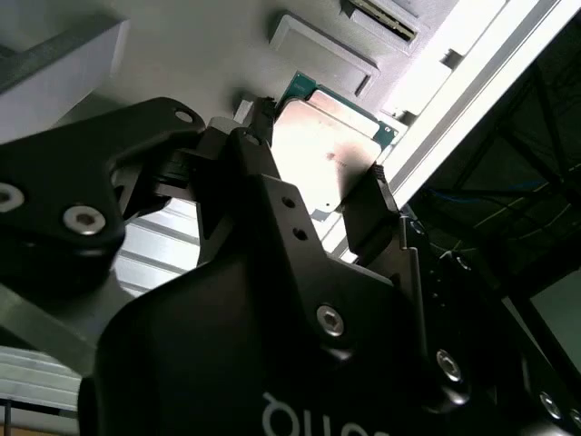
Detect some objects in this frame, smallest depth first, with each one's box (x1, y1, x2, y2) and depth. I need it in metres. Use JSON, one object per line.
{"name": "gray metal block", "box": [0, 15, 129, 143], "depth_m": 0.121}
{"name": "gray metal block", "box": [0, 347, 80, 410], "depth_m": 0.427}

